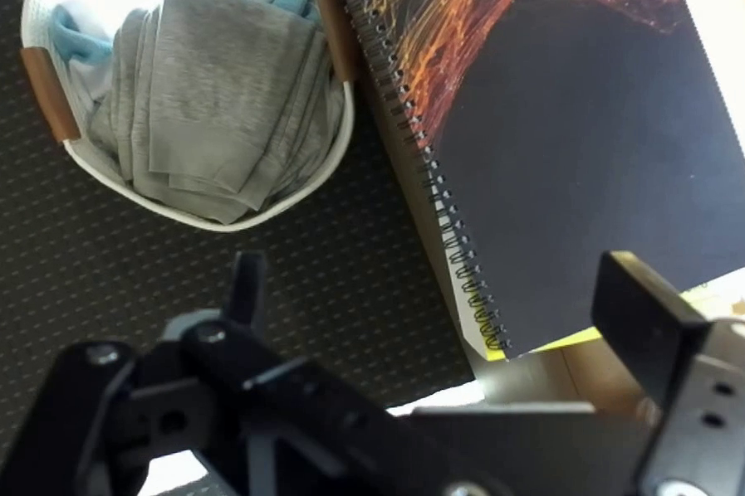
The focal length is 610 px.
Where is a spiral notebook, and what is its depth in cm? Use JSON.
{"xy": [536, 59], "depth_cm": 31.2}
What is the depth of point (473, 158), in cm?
31.8
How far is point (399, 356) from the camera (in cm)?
103.5
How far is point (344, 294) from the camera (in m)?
1.036
